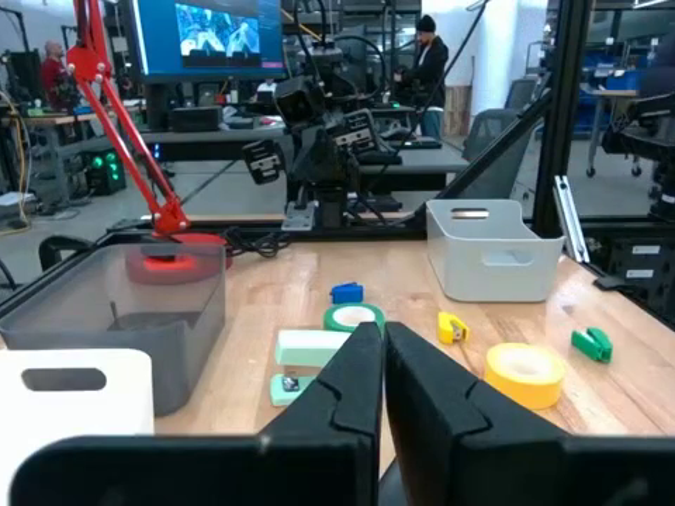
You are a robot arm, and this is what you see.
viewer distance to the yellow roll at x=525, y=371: 37.2 cm
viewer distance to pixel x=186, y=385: 36.3 cm
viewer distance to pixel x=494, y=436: 5.6 cm
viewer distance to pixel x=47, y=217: 394.8 cm
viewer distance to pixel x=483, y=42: 417.7 cm
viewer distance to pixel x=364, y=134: 57.7 cm
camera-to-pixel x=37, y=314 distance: 37.2 cm
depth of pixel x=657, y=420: 34.5 cm
